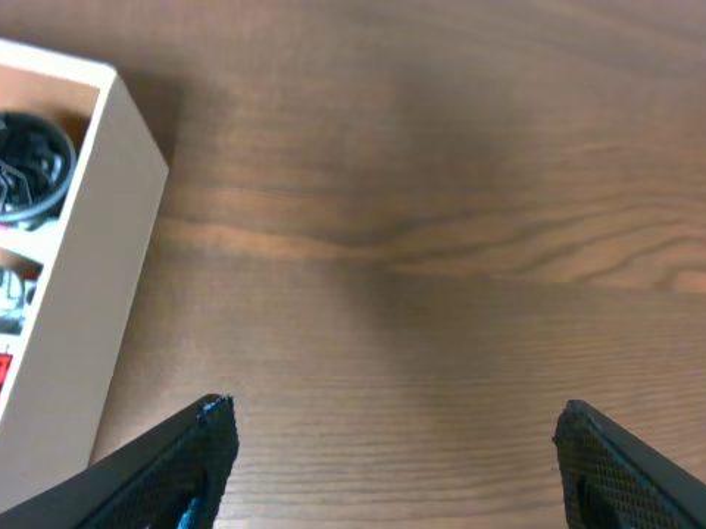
The nearer to the camera, of the surface at column 652, row 457 and the surface at column 340, row 334, is the surface at column 652, row 457.
The distance between the lens and the surface at column 508, row 457 is 29.4 cm.
From the viewpoint of this photo, the surface at column 653, row 250 is 34.6 cm away.
From the viewpoint of this photo, the surface at column 244, row 27 is 33.9 cm away.
Measured in 3D, the distance from the surface at column 653, row 250 to the surface at column 652, row 457 is 34.1 cm.
A string stretched from the surface at column 244, row 27 to the surface at column 508, row 457 would measure 33.9 cm.
The surface at column 341, row 382 has a depth from the camera of 29.1 cm.
